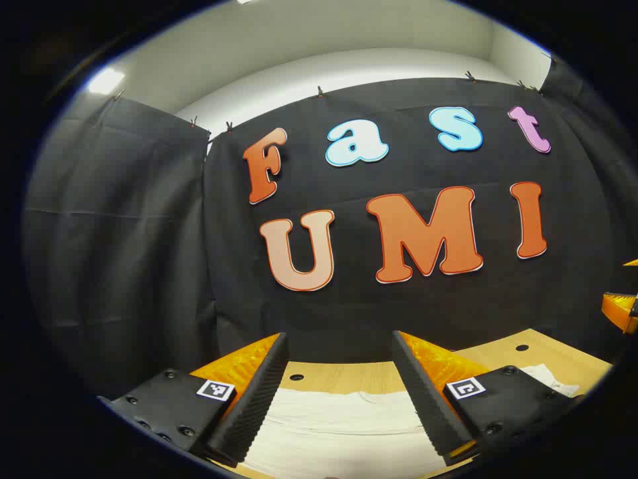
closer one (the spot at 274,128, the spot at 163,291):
The spot at 163,291.
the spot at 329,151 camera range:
29.6in.
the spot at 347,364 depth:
29.0in.
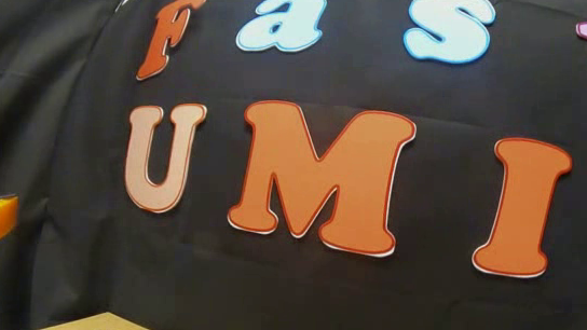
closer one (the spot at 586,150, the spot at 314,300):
The spot at 586,150.
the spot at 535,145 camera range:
19.1in.
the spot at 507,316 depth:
18.6in.
